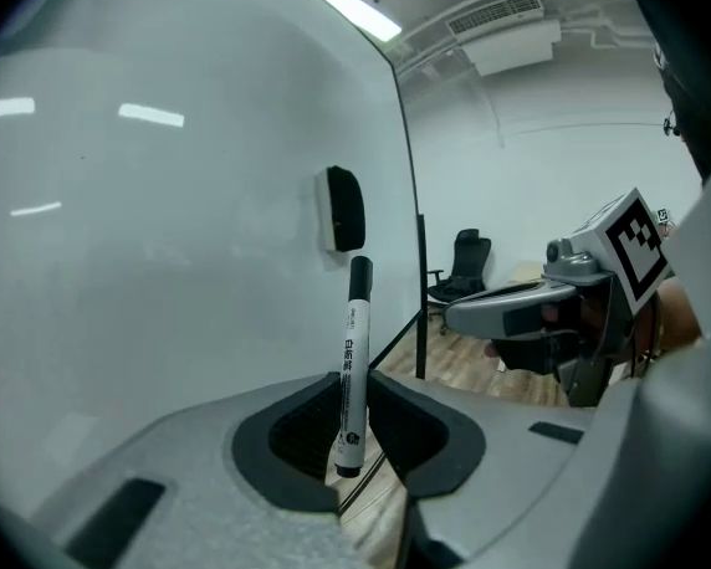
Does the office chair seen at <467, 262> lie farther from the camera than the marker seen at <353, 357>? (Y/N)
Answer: Y
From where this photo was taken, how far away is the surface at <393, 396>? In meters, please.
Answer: About 0.079 m from the camera.
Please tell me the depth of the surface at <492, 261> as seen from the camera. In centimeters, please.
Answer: 186.6 cm.
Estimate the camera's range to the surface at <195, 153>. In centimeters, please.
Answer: It's 11.3 cm away.
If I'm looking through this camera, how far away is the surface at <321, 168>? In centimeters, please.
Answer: It's 23.3 cm away.
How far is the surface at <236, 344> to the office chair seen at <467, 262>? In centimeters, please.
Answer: 227.6 cm
